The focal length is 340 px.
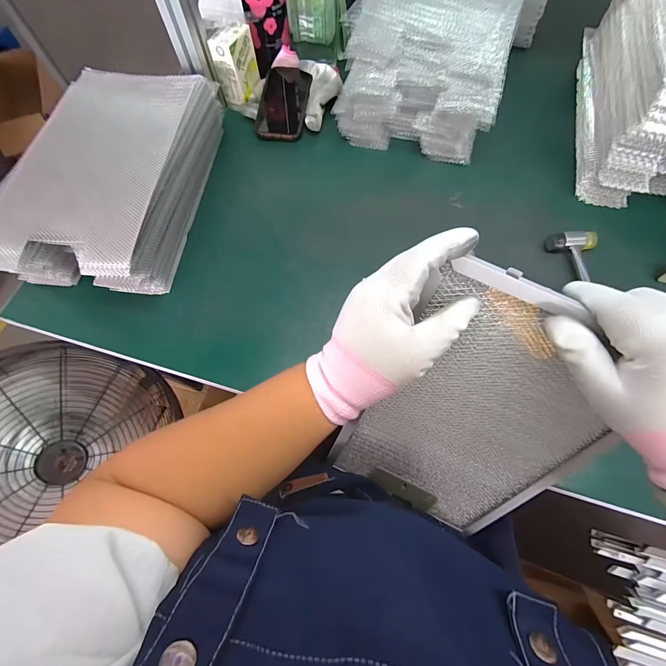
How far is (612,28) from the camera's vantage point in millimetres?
535

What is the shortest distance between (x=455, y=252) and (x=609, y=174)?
430mm

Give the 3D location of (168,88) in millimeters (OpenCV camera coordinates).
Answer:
(-258, -385, 535)

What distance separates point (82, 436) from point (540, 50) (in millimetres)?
1201

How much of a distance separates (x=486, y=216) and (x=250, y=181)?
383mm

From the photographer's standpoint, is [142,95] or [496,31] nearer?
[496,31]

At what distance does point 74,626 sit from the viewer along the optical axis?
0.144 metres

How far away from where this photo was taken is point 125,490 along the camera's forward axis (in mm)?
246

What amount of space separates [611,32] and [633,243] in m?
0.343

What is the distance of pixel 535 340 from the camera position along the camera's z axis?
25.5 centimetres

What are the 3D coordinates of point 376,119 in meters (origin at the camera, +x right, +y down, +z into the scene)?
(0.067, -0.328, 0.523)

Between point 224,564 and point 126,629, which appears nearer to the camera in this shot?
point 126,629

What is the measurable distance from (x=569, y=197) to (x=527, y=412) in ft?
1.310

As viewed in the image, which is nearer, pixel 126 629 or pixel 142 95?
pixel 126 629

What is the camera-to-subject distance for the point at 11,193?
448mm

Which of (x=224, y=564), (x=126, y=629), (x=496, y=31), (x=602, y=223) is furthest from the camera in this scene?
(x=602, y=223)

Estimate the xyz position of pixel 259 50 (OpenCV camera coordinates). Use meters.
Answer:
(-0.132, -0.508, 0.611)

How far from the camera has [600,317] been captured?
22.0 cm

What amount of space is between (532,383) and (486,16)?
485mm

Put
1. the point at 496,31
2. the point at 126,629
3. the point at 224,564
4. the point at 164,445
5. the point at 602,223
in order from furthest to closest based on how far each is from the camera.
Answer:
1. the point at 602,223
2. the point at 496,31
3. the point at 164,445
4. the point at 224,564
5. the point at 126,629

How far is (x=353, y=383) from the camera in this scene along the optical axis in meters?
0.239

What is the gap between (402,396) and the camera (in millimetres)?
337

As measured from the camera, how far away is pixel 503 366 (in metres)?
0.282
